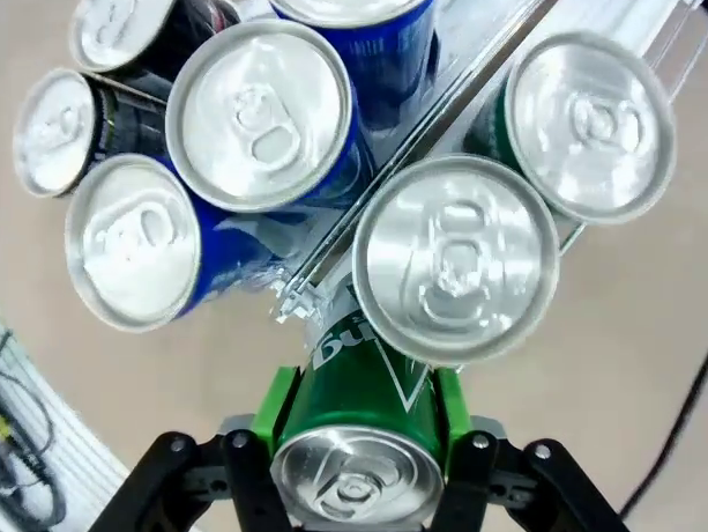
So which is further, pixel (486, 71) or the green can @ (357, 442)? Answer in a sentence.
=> Comparing pixel (486, 71) with the green can @ (357, 442), the object at greater depth is pixel (486, 71).
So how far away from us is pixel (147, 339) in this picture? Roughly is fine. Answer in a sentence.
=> From the lens, pixel (147, 339) is about 11 inches away.
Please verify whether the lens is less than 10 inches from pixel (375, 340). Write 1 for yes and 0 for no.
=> 1
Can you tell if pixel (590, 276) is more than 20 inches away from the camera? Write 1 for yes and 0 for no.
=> 0
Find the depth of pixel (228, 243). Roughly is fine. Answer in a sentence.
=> In camera coordinates, pixel (228, 243) has a depth of 5 inches.
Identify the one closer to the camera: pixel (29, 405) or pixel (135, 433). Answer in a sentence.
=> Between pixel (135, 433) and pixel (29, 405), the nearer to the camera turns out to be pixel (135, 433).
